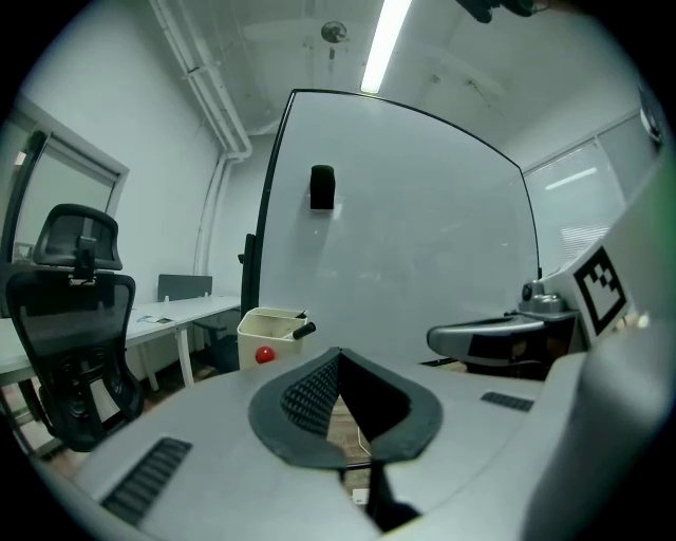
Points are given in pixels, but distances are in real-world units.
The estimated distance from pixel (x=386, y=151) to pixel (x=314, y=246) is 34.7 centimeters.
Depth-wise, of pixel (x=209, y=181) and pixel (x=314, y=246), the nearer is pixel (x=314, y=246).
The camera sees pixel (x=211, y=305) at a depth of 122.4 centimeters.
